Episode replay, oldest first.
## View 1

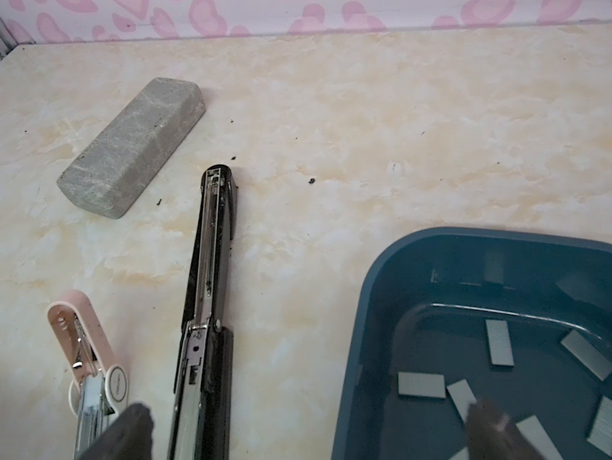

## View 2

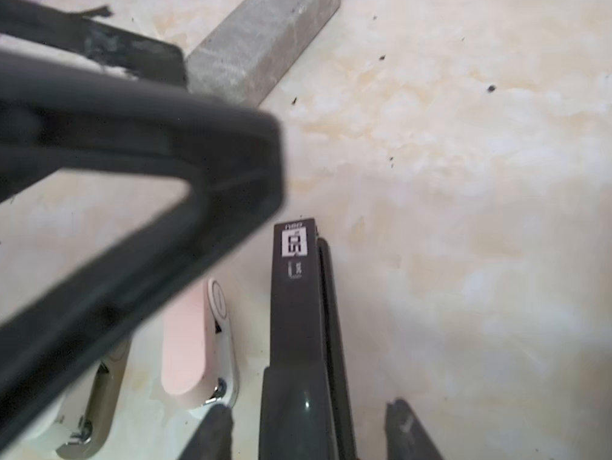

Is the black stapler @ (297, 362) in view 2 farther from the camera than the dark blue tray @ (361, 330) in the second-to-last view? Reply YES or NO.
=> NO
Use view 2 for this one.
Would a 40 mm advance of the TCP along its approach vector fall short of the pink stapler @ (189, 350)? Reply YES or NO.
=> YES
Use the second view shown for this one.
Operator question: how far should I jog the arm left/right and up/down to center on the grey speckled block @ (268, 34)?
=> Left by 26 mm, then up by 45 mm
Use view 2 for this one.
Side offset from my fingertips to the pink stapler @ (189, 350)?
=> Left by 52 mm
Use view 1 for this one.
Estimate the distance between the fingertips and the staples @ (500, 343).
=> 201 mm
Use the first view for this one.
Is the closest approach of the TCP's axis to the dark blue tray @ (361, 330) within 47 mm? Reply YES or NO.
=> NO
